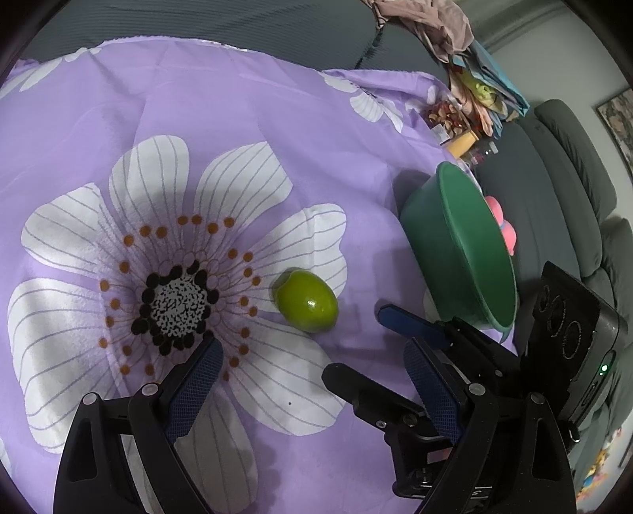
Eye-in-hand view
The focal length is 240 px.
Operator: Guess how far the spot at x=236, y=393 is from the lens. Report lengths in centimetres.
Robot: Approximately 12.4 centimetres.
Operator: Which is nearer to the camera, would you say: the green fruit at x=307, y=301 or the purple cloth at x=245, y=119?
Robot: The green fruit.
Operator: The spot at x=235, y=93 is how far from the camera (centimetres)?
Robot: Approximately 18.9 centimetres.
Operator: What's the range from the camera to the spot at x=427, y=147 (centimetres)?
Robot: Approximately 39.4 centimetres.
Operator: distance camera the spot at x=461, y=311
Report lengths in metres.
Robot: Approximately 0.190 metres.
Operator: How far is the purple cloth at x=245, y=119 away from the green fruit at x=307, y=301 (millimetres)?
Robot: Approximately 166 millimetres.
